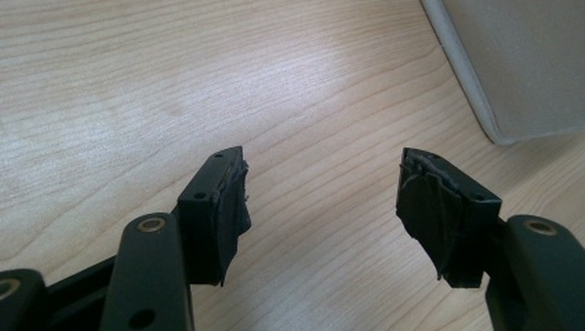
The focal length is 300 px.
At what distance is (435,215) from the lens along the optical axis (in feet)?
0.273

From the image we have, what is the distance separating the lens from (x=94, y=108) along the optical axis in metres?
0.113

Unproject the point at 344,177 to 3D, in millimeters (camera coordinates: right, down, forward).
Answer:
(26, 6, 145)

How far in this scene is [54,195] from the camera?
10.6 centimetres

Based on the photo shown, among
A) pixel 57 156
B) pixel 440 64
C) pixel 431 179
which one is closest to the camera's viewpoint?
pixel 431 179

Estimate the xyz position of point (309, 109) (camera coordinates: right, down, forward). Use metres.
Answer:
(0.009, -0.026, 0.143)

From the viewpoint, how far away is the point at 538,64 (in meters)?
0.139

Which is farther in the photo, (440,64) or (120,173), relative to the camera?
(440,64)

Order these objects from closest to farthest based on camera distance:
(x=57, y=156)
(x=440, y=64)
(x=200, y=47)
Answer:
1. (x=57, y=156)
2. (x=200, y=47)
3. (x=440, y=64)

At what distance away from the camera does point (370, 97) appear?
15.5cm

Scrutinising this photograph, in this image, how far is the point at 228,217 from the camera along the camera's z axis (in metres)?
0.081

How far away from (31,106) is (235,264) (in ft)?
0.313

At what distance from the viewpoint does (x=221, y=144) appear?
5.02 inches

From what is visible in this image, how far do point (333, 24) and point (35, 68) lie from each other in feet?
0.424

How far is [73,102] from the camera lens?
0.111 meters

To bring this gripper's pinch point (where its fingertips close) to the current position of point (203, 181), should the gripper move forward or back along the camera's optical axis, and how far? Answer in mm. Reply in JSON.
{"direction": "back", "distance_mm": 33}

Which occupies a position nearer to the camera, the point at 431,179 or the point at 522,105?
the point at 431,179

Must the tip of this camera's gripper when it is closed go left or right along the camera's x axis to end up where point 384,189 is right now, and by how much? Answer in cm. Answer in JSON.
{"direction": "right", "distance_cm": 3.6}

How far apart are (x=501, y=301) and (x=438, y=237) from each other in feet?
0.066

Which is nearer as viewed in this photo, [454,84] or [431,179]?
[431,179]

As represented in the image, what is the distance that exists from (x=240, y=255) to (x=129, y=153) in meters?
0.060

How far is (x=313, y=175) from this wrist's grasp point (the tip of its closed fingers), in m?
0.027

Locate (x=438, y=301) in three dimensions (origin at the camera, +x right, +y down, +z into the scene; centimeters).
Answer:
(7.6, 7.1, 15.3)

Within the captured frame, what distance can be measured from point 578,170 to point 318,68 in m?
0.203

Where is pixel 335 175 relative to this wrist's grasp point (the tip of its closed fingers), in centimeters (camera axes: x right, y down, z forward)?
(1.1, -0.1, 3.1)

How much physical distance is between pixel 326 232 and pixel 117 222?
3.39 inches

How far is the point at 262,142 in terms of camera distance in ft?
0.438
